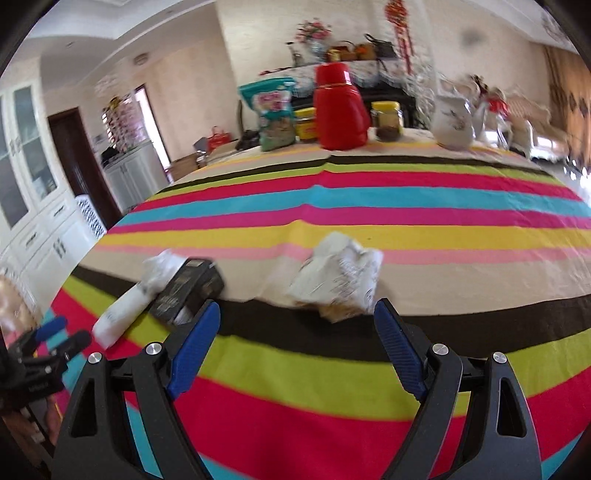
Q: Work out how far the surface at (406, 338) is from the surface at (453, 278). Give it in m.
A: 0.148
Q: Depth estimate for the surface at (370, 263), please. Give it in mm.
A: 165
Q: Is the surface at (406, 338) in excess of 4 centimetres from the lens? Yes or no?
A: Yes
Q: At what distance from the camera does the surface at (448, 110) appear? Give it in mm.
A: 387
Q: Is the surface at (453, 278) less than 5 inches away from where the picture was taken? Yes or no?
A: No
